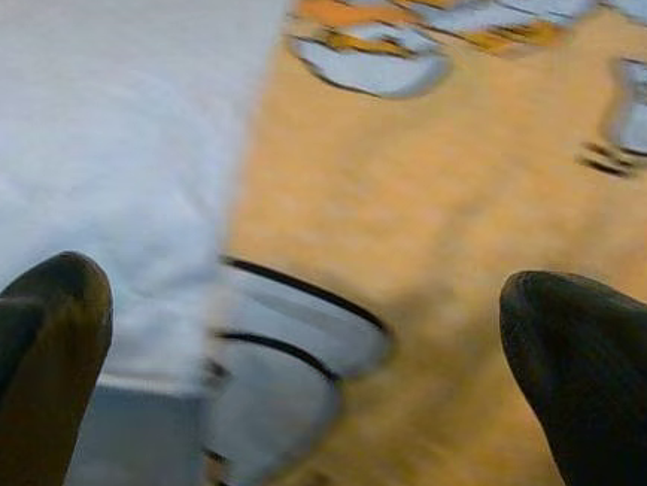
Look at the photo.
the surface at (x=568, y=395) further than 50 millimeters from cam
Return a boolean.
True

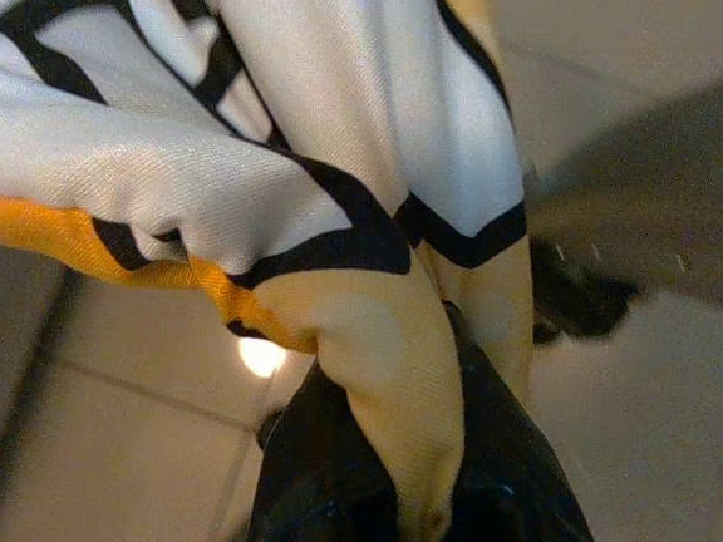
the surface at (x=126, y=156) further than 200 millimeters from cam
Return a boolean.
False

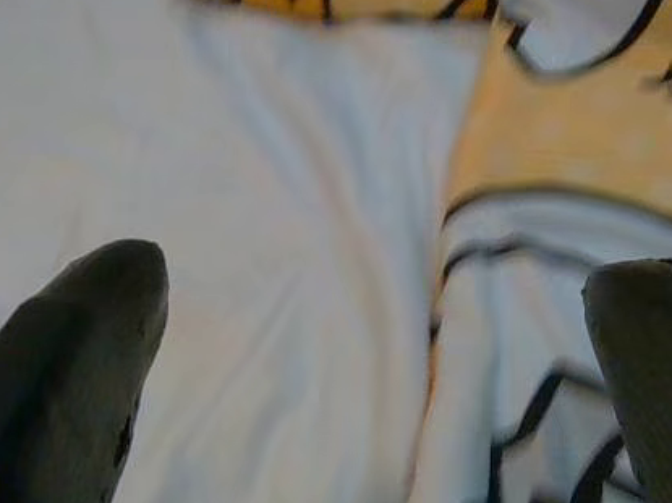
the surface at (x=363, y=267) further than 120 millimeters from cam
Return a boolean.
True

